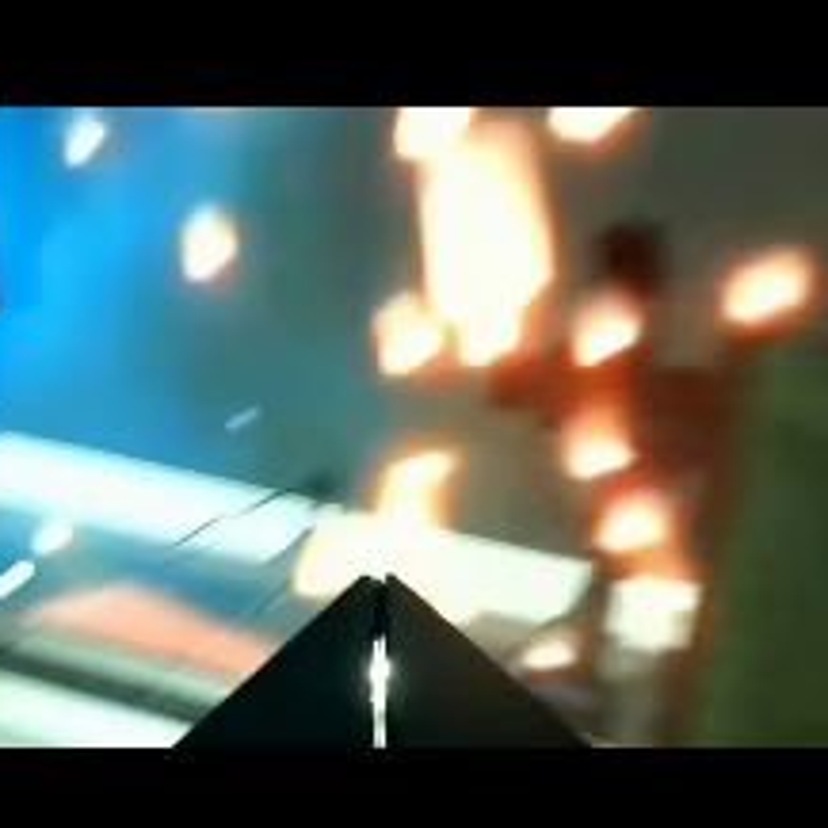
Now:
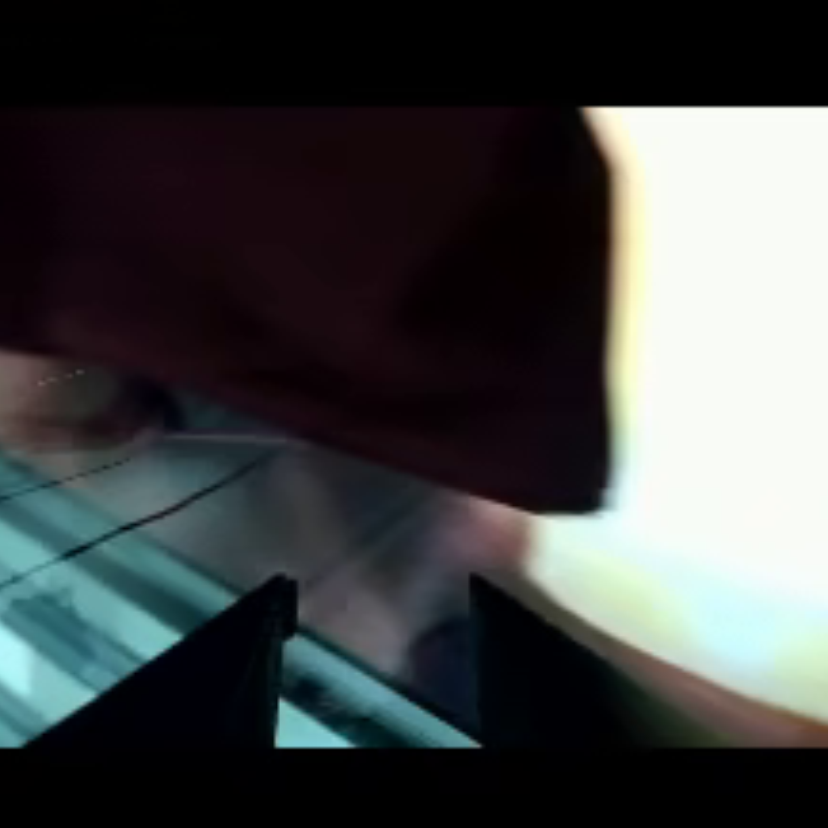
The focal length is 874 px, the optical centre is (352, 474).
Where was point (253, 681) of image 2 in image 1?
on the gripper
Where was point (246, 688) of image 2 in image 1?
on the gripper
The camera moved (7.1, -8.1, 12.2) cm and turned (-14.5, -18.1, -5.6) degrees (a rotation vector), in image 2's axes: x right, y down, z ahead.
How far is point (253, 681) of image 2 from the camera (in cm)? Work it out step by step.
Match in image 1: it moves with the camera, so can't triangulate
Depth ~ 16.0 cm
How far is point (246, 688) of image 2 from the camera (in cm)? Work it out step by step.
Match in image 1: it moves with the camera, so can't triangulate
Depth ~ 15.5 cm
